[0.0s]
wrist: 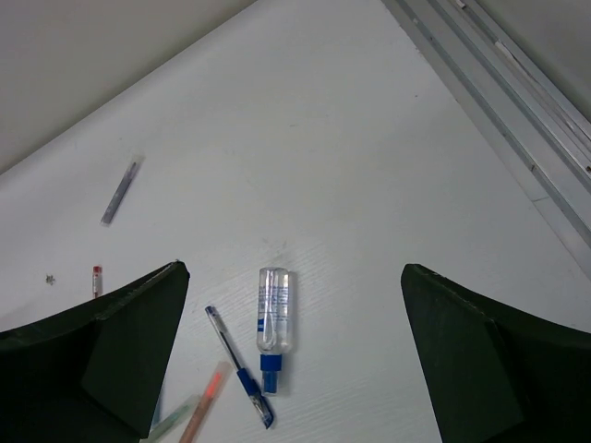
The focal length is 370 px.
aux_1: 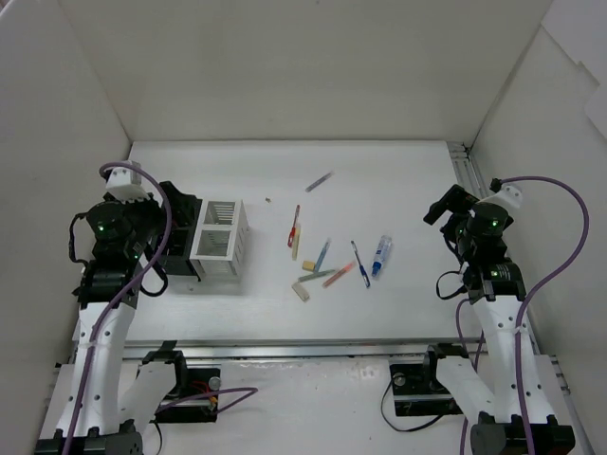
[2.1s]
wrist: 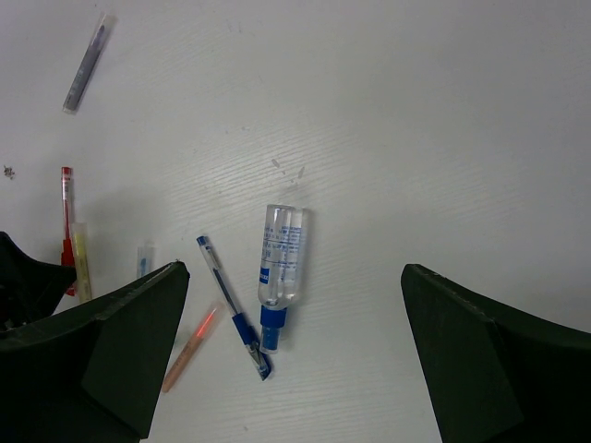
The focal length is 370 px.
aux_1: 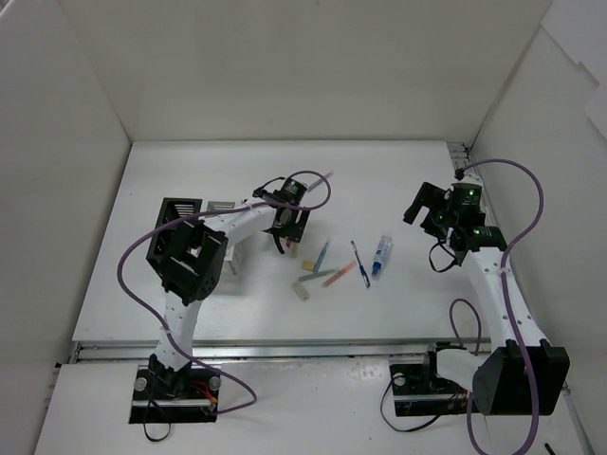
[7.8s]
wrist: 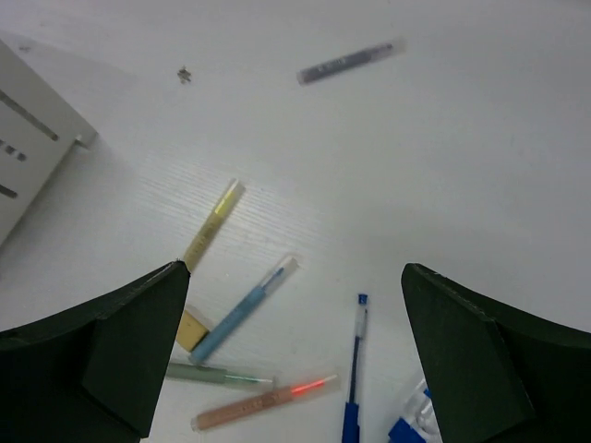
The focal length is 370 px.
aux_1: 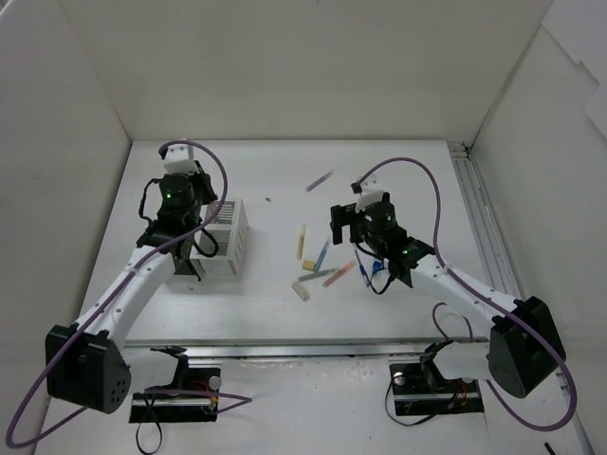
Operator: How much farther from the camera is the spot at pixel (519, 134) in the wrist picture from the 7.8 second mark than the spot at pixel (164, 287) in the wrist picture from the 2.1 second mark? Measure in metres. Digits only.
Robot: 0.218
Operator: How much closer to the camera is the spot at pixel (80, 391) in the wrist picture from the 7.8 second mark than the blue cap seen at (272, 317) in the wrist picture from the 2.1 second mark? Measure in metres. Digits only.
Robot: 0.237
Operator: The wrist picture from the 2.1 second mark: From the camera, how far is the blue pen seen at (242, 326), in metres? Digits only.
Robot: 0.343
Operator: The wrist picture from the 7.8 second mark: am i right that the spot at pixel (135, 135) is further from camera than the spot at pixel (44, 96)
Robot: yes
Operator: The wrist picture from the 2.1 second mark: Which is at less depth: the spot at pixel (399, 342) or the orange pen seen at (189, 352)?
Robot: spot at pixel (399, 342)
